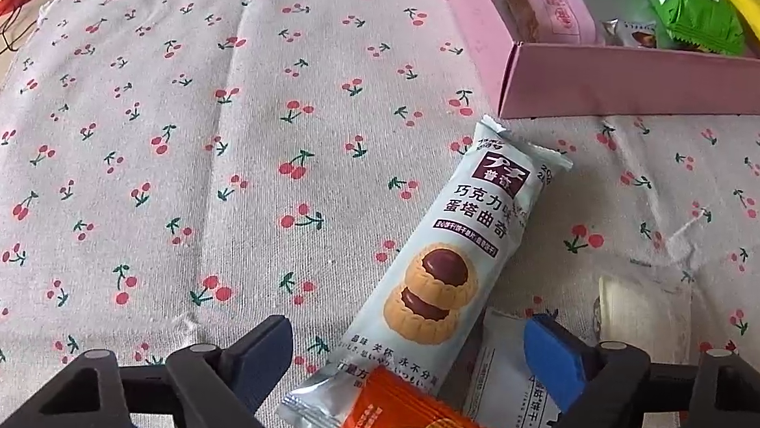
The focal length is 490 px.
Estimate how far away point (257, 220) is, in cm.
19.2
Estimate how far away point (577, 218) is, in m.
0.195
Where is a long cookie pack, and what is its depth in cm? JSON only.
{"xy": [436, 261], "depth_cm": 15.3}
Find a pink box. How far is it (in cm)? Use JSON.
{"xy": [638, 80], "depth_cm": 21.3}
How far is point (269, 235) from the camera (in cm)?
18.8
